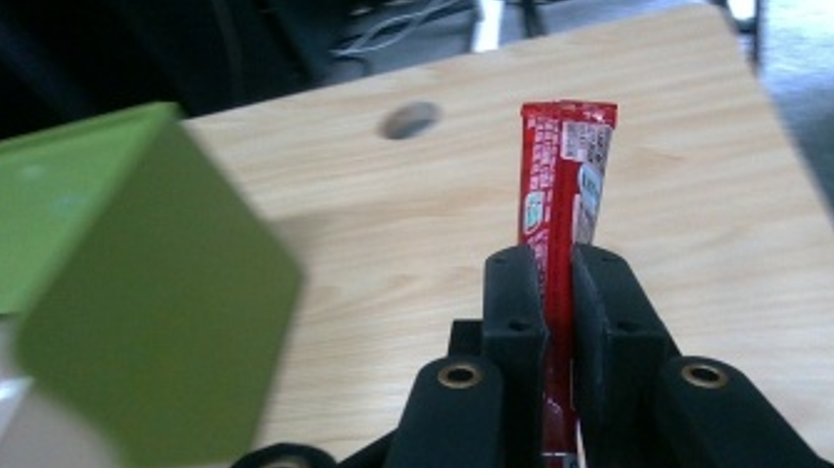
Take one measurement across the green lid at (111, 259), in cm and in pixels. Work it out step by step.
Real span ≈ 19.3 cm
Edge pixels: (15, 137), (252, 439)
Span in the image = √((252 − 15)² + (439 − 137)²) = 384 px
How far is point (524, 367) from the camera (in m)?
0.08
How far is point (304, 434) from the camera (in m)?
0.27
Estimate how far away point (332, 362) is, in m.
0.29
